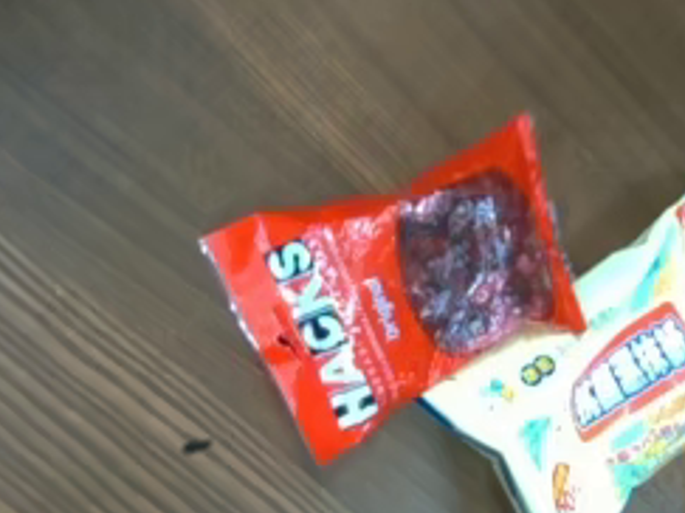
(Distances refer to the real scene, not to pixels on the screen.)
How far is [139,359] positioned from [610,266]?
241 mm

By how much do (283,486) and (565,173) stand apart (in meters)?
0.219

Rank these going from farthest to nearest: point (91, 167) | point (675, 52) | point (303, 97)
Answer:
point (675, 52)
point (303, 97)
point (91, 167)

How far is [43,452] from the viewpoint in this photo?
388 millimetres

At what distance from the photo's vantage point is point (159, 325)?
406 millimetres

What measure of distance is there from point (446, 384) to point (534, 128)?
143mm

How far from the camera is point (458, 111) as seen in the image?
460mm

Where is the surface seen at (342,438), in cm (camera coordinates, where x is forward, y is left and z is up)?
(41.3, -0.1, -8.3)

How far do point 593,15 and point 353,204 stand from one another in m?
0.182

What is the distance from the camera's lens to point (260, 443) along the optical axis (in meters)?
0.423

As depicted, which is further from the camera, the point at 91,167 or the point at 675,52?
the point at 675,52

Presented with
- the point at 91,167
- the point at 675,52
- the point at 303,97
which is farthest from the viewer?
the point at 675,52

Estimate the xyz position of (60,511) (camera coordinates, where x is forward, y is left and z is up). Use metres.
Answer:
(0.390, 0.119, -0.109)

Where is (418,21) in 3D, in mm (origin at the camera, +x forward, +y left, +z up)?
(452, -38, 113)

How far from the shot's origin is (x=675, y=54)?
0.512 meters

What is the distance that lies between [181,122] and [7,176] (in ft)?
0.246

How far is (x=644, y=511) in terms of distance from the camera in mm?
506

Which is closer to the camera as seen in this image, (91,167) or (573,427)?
(91,167)

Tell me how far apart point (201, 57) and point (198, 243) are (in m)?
0.081

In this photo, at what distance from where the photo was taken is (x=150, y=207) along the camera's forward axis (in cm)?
40.5

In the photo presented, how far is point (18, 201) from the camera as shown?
0.385 meters

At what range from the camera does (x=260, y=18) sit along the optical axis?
16.65 inches
